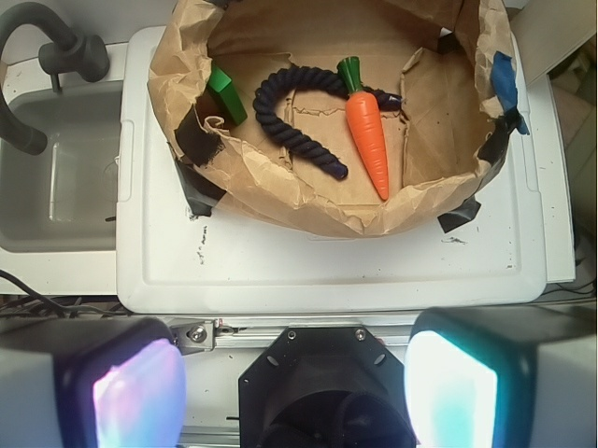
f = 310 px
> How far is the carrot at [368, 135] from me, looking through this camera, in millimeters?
Roughly 257 millimeters
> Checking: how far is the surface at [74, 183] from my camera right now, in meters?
Roughly 0.376 meters
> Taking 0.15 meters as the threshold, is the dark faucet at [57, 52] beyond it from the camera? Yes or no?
Yes
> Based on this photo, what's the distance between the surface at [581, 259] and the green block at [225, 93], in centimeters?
Roughly 36.6 centimeters
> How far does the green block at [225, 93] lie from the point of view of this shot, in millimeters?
Roughly 238 millimeters
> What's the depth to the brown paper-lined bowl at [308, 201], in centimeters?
Roughly 15.8 centimeters
